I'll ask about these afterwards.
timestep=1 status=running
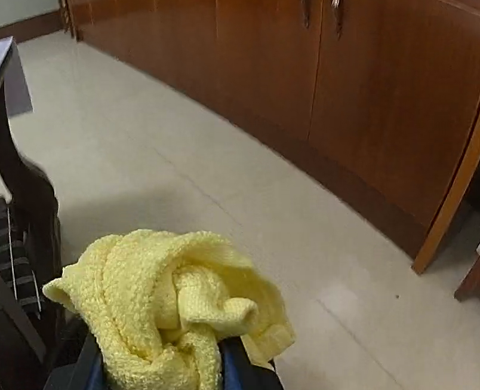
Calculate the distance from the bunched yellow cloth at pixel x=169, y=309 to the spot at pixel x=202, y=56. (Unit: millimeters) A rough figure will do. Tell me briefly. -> ~1160 millimeters
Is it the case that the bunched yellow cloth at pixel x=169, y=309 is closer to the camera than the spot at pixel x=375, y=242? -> Yes
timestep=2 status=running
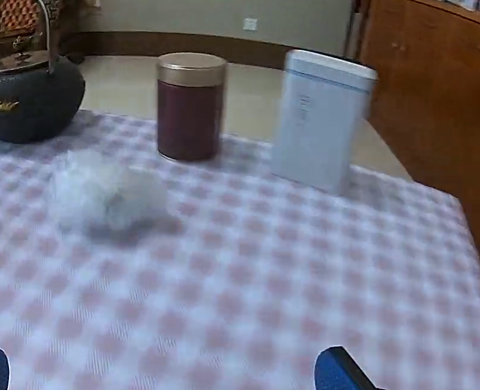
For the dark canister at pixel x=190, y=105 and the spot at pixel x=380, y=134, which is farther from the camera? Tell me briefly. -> The spot at pixel x=380, y=134 is deeper.
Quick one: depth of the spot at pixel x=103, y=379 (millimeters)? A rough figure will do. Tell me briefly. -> The camera is 171 millimeters from the spot at pixel x=103, y=379.
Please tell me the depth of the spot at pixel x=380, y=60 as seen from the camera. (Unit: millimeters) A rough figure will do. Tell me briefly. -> Looks like 1779 millimeters.
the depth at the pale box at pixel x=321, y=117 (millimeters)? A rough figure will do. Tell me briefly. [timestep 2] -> The pale box at pixel x=321, y=117 sits about 332 millimeters away.
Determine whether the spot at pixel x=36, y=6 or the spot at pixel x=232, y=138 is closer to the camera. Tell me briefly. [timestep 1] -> The spot at pixel x=232, y=138, it seems.
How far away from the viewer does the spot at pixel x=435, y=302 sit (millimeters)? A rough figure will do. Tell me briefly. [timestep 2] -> Looks like 262 millimeters.
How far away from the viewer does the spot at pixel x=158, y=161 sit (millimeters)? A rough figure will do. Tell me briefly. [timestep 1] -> Estimated at 1017 millimeters.
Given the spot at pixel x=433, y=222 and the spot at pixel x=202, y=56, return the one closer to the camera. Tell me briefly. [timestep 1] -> That would be the spot at pixel x=433, y=222.
